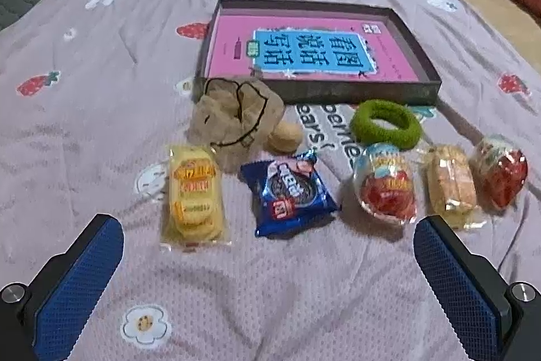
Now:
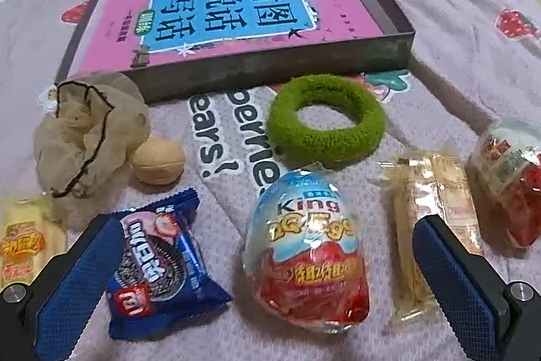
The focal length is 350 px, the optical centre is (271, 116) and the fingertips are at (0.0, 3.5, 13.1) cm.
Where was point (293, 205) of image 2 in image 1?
[383, 153]
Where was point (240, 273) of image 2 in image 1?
[348, 193]
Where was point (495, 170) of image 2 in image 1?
[484, 159]
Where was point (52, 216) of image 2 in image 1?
[214, 158]
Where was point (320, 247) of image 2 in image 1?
[397, 172]
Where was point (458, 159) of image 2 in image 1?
[464, 152]
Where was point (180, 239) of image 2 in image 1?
[313, 174]
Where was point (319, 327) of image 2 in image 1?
[391, 220]
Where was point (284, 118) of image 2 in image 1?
[364, 120]
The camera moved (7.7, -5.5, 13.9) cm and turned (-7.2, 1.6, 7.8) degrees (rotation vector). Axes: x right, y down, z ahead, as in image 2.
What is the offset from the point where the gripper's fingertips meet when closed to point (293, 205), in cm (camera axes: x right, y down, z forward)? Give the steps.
Match in image 1: (383, 153)
Lens distortion: small
Without the rotation = (383, 153) rotated by (7.2, -1.6, -7.8) degrees = (373, 94)
Parallax in y = 94 - 205 = -111 px
Pixels from centre = 94 - 116 = -22 px
Depth = (focal length * move down - pixels from centre * move ahead) / parallax = (350 * (-5.5) - (-22) * 13.9) / (-111) = (-1925 - (-305.8)) / (-111) = -1619.2 / (-111) = 14.6 cm
Right of the camera = (x - centre x) * depth / focal length = (293 - 271) * 14.6 / 350 = 0.9 cm
Down from the camera = (y - centre y) * depth / focal length = (205 - 116) * 14.6 / 350 = 3.7 cm
From the fingertips = (right, down, depth) - fingertips = (0.9, 3.7, 14.6) - (0.0, 3.5, 13.1) = (0.9, 0.2, 1.5) cm
If I closed now, would that point be between the fingertips? maybe
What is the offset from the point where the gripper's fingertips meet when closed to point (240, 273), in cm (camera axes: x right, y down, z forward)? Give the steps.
Match in image 1: (348, 193)
Lens distortion: large, but it mostly cancels out here
Without the rotation = (348, 193) rotated by (7.2, -1.6, -7.8) degrees = (343, 138)
Parallax in y = 138 - 273 = -135 px
Pixels from centre = 138 - 116 = 22 px
Depth = (focal length * move down - pixels from centre * move ahead) / parallax = (350 * (-5.5) - 22 * 13.9) / (-135) = (-1925 - 305.8) / (-135) = -2230.8 / (-135) = 16.5 cm
Right of the camera: about -1.6 cm
Down from the camera: about 8.0 cm
From the fingertips = (right, down, depth) - fingertips = (-1.6, 8.0, 16.5) - (0.0, 3.5, 13.1) = (-1.6, 4.5, 3.4) cm
If I closed now, would that point be between the fingertips? no
